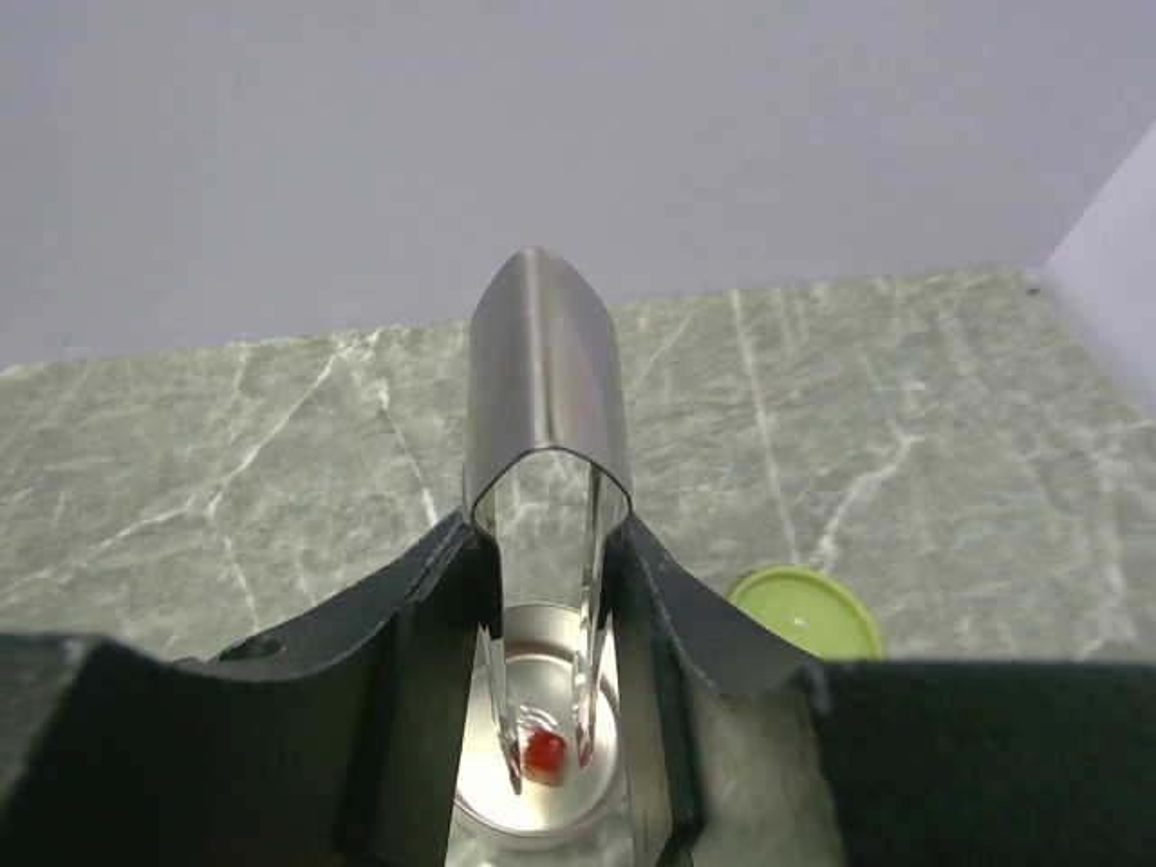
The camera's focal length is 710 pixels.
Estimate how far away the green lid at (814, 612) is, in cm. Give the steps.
Actual size ≈ 9.7 cm
Edge pixels: (746, 574), (883, 651)
Size in pixels = √((883 - 746)² + (651 - 574)²) = 157 px
Depth = focal length · actual size / size in pixels = 710 · 9.7 / 157 = 43.9 cm
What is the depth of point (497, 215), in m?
0.55
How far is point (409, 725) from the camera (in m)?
0.09
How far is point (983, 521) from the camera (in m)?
0.54
